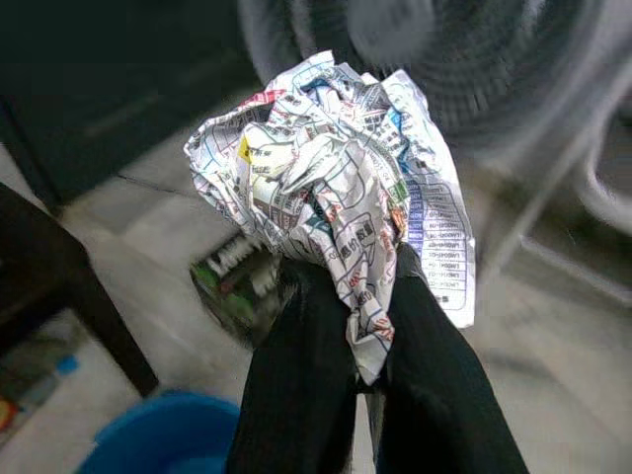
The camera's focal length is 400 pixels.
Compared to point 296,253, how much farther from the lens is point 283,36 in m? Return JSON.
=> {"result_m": 0.259}
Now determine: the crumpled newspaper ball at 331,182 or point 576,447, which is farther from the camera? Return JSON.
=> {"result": "point 576,447"}
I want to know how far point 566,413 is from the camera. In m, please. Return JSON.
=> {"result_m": 0.809}
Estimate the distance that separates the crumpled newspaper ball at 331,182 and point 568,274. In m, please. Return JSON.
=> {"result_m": 1.137}
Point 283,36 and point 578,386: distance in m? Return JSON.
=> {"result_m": 0.909}
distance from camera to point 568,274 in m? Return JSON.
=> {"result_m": 1.006}
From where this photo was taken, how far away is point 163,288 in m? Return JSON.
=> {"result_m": 0.872}
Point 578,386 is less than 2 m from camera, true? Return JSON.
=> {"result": true}
